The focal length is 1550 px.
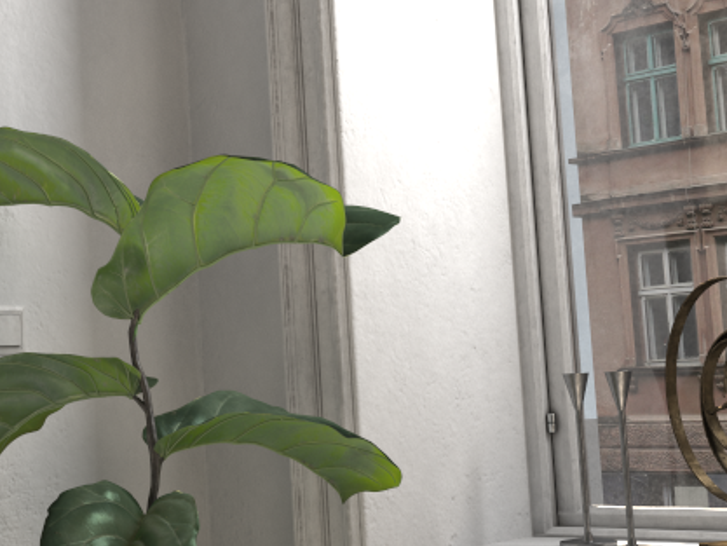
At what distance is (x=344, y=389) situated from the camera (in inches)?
99.3

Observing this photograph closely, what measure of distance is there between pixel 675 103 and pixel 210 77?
813 millimetres

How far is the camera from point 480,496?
9.00ft

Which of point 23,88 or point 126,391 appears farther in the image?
point 23,88

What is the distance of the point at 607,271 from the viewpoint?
281cm

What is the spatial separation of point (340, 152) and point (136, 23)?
470 mm

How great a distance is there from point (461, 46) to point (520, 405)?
2.17 ft

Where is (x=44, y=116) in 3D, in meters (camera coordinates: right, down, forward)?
(-0.53, -0.26, 2.54)

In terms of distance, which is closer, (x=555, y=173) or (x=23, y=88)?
(x=23, y=88)

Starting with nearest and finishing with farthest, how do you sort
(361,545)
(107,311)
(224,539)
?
1. (107,311)
2. (361,545)
3. (224,539)

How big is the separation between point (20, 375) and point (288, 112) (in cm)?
69

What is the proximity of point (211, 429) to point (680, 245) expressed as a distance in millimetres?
964

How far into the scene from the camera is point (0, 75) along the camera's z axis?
2.48 metres

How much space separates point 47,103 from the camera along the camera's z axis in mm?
2547

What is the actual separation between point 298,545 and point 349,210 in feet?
2.34

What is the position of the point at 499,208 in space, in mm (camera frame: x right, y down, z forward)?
(247, -119, 2868)

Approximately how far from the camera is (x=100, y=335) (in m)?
2.59

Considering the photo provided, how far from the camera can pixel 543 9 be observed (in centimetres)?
289

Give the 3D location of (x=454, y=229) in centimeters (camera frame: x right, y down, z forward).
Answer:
(16, -8, 276)

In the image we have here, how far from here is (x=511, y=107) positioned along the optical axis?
2895 mm

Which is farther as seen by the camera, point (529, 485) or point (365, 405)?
point (529, 485)

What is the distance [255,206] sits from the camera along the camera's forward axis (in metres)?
2.03

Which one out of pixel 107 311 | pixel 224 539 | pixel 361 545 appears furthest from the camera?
pixel 224 539
